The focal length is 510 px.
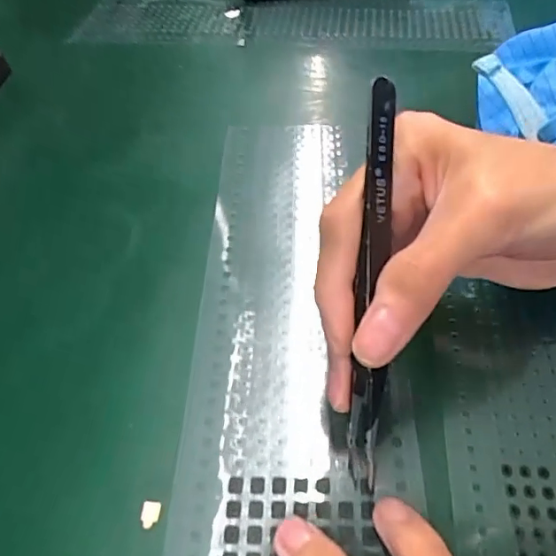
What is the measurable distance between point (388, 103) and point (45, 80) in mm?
260

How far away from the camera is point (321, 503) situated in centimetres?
16.8

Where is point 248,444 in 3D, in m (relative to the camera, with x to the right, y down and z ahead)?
(-0.010, 0.057, 0.179)

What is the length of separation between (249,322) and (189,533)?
7.5 centimetres

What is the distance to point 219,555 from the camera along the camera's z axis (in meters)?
0.160

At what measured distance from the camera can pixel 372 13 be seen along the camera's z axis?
343mm

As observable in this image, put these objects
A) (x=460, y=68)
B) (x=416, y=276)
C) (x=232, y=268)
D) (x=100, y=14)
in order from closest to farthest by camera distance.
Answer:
(x=416, y=276) < (x=232, y=268) < (x=460, y=68) < (x=100, y=14)

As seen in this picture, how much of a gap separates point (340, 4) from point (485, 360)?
0.270 m

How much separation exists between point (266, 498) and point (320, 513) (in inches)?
0.71

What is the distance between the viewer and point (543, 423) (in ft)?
0.638

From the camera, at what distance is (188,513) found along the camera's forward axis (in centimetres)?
16.7

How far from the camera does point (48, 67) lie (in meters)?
0.326

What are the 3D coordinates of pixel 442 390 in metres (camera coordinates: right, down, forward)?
(0.066, 0.045, 0.206)

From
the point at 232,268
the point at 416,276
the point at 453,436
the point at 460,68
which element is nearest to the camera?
the point at 416,276

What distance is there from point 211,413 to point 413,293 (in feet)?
0.287

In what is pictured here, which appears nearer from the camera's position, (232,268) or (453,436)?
(453,436)

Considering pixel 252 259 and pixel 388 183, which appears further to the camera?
pixel 252 259

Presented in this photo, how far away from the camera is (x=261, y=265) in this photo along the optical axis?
0.738 feet

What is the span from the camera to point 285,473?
0.174 metres

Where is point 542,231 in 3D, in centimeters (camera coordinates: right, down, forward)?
(7.4, -1.3, 14.0)

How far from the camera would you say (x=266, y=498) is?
0.169m

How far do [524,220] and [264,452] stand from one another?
0.112m

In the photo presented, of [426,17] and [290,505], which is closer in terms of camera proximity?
[290,505]
